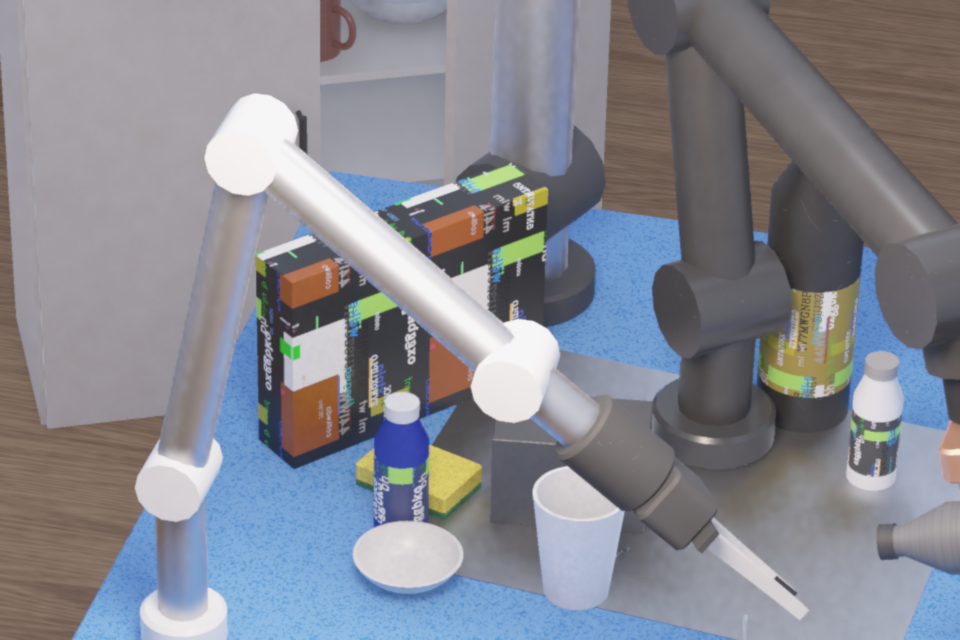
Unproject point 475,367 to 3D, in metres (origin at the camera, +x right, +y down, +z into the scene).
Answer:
(-0.003, 0.037, 2.744)

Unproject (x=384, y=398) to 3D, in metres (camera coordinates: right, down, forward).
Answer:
(-0.088, 0.072, 3.275)

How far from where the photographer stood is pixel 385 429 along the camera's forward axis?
310.9 centimetres

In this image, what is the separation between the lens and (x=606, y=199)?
5370 mm

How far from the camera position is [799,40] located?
5804 mm

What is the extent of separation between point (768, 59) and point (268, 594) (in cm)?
63.3

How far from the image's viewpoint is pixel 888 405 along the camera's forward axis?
3189mm

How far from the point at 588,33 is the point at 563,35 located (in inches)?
52.75

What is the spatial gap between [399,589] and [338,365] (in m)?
0.251

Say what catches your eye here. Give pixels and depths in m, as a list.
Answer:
- bottle (819,310): 3.238 m

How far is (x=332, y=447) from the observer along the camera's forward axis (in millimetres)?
3263

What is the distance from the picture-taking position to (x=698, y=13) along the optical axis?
10.065ft

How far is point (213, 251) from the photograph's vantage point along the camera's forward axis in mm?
2789

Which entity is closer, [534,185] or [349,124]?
[534,185]

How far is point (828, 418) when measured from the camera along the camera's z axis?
130.31 inches

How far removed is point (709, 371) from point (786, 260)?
0.122 meters

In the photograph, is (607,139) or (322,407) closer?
(322,407)

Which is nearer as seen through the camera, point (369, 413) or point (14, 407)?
point (369, 413)
